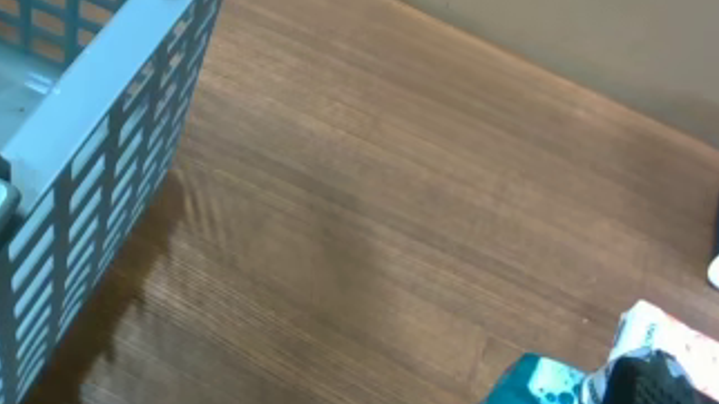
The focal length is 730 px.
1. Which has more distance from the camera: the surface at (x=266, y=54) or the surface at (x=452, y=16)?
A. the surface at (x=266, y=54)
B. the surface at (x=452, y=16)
B. the surface at (x=452, y=16)
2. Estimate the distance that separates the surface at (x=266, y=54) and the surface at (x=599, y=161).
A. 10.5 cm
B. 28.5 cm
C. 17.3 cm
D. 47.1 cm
B. 28.5 cm
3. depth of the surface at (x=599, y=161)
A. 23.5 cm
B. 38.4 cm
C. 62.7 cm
C. 62.7 cm
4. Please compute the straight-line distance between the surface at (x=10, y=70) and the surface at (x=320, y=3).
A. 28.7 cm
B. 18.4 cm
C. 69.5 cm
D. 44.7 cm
A. 28.7 cm
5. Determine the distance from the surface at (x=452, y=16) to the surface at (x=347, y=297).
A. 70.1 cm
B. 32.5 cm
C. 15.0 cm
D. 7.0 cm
B. 32.5 cm
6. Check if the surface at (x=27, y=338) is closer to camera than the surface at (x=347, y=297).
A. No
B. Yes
B. Yes
